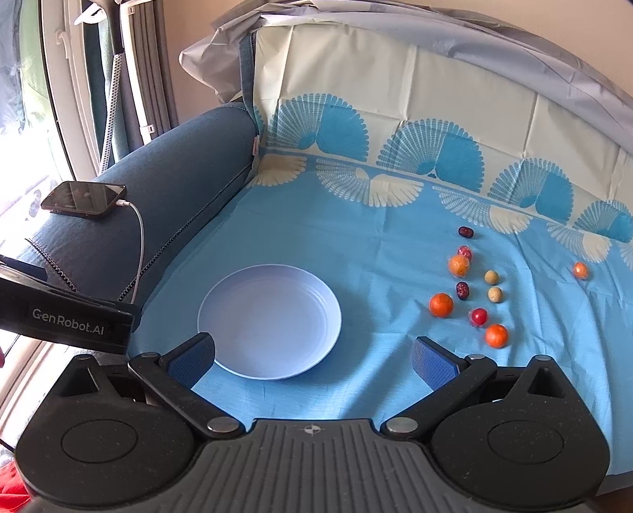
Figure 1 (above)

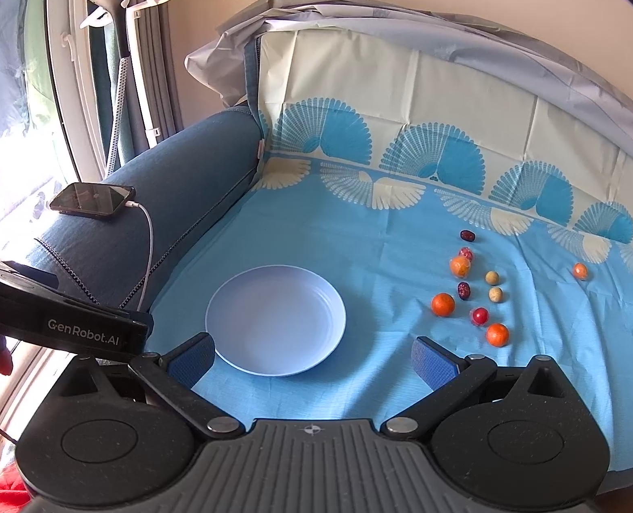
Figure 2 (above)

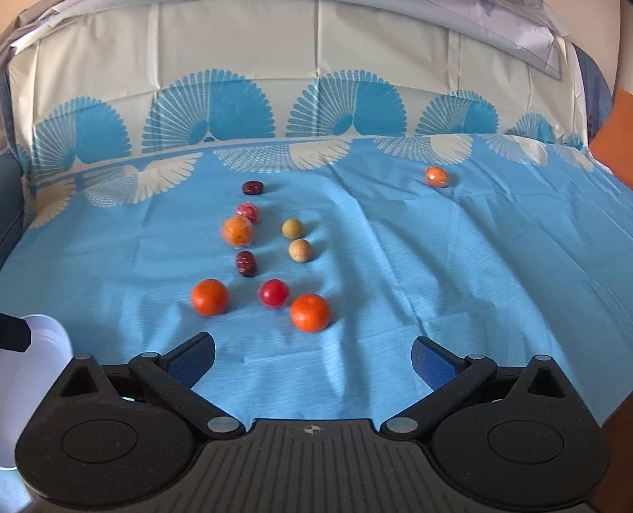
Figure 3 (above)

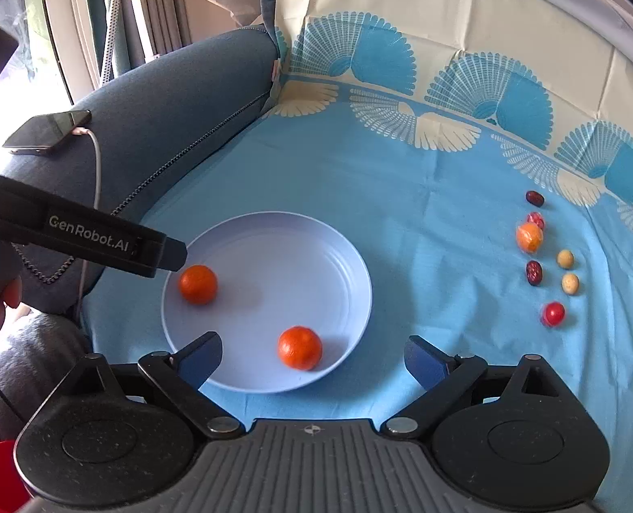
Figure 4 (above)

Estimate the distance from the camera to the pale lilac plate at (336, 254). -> The estimated depth of the pale lilac plate at (336, 254) from the camera is 0.308 m.
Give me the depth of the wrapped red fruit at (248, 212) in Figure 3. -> Measured from the camera, the wrapped red fruit at (248, 212) in Figure 3 is 0.385 m away.
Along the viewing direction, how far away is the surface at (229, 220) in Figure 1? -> The camera depth at the surface at (229, 220) in Figure 1 is 0.582 m.
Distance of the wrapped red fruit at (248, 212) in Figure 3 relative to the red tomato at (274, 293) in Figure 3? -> The wrapped red fruit at (248, 212) in Figure 3 lies at a distance from the red tomato at (274, 293) in Figure 3 of about 0.144 m.
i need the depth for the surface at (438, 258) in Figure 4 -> Measured from the camera, the surface at (438, 258) in Figure 4 is 0.325 m away.
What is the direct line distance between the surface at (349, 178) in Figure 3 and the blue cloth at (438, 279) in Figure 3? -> A string stretched from the surface at (349, 178) in Figure 3 to the blue cloth at (438, 279) in Figure 3 would measure 0.237 m.
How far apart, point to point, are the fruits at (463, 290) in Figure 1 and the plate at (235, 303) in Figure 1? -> A straight line from the fruits at (463, 290) in Figure 1 to the plate at (235, 303) in Figure 1 would be 0.360 m long.
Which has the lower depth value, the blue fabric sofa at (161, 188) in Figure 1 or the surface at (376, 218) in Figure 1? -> Comparing the blue fabric sofa at (161, 188) in Figure 1 with the surface at (376, 218) in Figure 1, the nearer to the camera is the blue fabric sofa at (161, 188) in Figure 1.
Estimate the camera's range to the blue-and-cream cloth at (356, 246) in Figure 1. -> The estimated depth of the blue-and-cream cloth at (356, 246) in Figure 1 from the camera is 0.553 m.
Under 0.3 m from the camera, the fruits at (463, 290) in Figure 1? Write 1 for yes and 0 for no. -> 0
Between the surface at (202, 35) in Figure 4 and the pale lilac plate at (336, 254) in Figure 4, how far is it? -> The surface at (202, 35) in Figure 4 lies at a distance from the pale lilac plate at (336, 254) in Figure 4 of about 0.974 m.
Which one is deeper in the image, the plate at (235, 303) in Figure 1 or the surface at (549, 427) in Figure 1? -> Comparing the surface at (549, 427) in Figure 1 with the plate at (235, 303) in Figure 1, the object at greater depth is the plate at (235, 303) in Figure 1.
